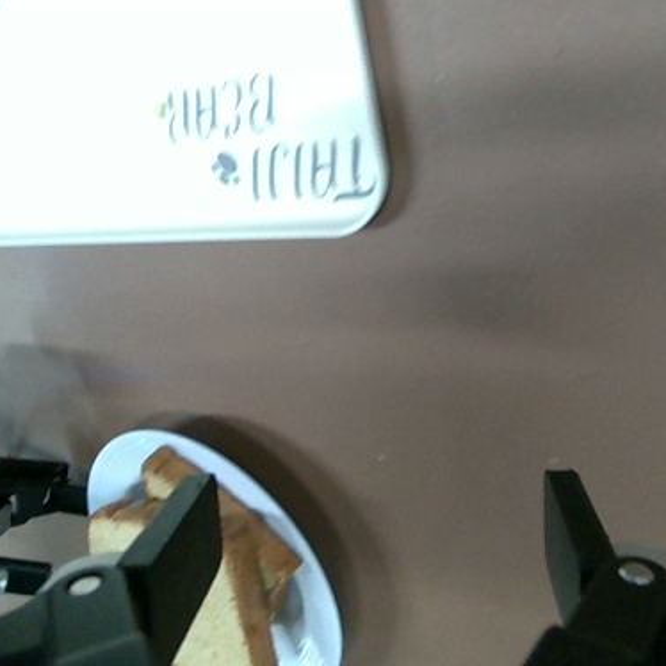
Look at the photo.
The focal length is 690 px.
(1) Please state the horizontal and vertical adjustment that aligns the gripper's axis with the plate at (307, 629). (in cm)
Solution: 6 centimeters to the left; 22 centimeters down
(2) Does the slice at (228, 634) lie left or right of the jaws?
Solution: left
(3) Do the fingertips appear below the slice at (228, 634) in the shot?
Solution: no
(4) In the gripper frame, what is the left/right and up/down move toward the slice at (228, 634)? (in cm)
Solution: 10 centimeters to the left; 19 centimeters down
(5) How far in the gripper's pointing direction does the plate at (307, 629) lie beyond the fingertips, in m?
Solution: 0.25 meters
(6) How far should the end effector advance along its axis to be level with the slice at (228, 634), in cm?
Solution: 21 centimeters
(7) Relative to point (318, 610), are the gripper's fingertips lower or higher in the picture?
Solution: higher
